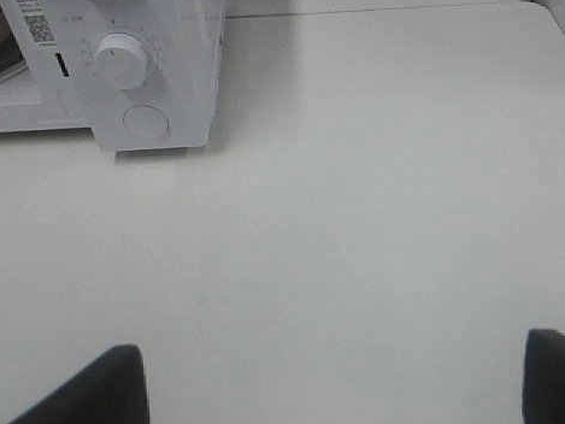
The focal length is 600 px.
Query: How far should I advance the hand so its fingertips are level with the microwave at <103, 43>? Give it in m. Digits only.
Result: 0.350
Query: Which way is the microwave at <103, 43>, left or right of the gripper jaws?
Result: left
